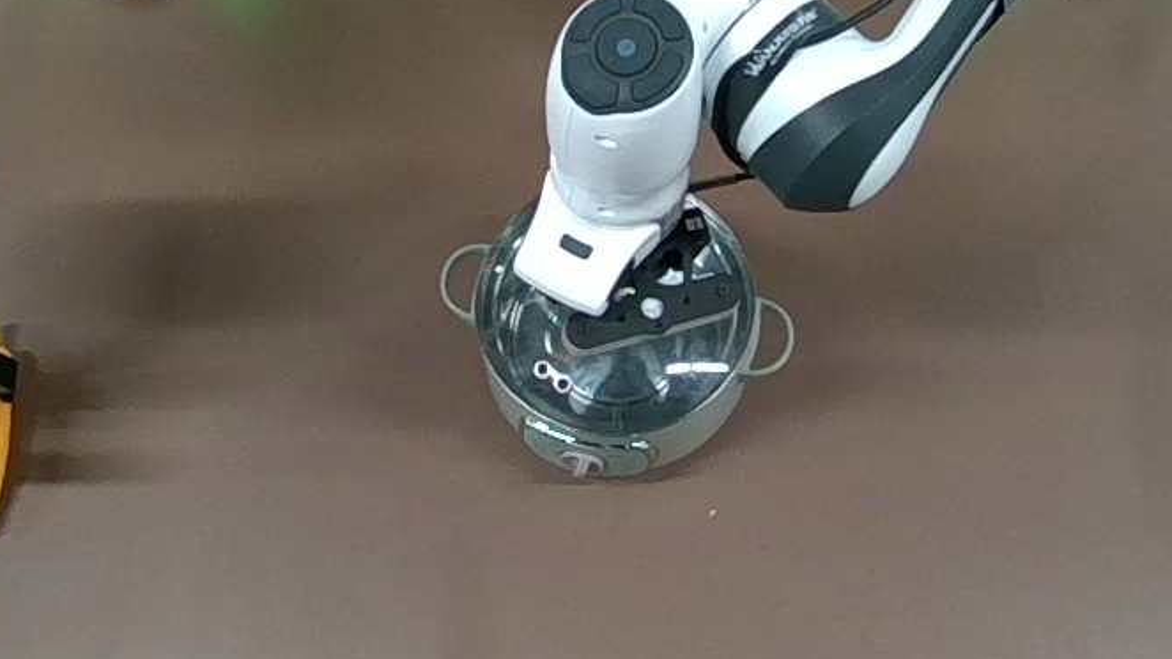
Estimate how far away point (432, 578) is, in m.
1.050
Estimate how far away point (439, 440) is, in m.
1.099
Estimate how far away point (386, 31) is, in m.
1.251
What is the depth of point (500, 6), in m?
1.254
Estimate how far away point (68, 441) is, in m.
1.106
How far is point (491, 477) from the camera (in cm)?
108.6
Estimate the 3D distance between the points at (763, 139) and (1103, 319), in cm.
62.8
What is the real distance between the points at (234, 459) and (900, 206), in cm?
69.4
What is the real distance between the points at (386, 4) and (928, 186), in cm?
60.9
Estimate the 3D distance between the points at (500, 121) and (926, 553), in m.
0.598
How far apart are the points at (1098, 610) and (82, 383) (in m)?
0.967
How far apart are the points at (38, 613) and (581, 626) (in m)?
0.490
